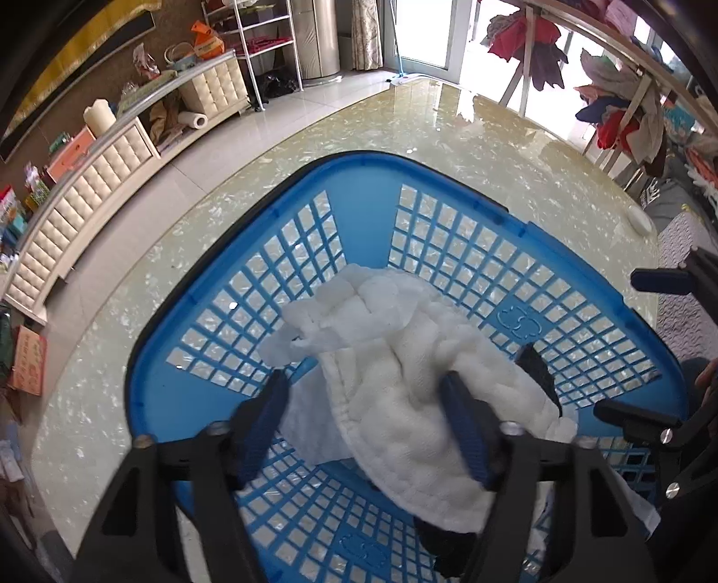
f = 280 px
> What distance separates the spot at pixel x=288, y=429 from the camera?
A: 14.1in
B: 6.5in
B
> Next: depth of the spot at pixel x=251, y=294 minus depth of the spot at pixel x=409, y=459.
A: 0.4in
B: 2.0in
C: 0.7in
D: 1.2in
D
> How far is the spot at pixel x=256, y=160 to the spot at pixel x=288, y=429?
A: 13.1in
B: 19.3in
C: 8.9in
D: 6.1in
A
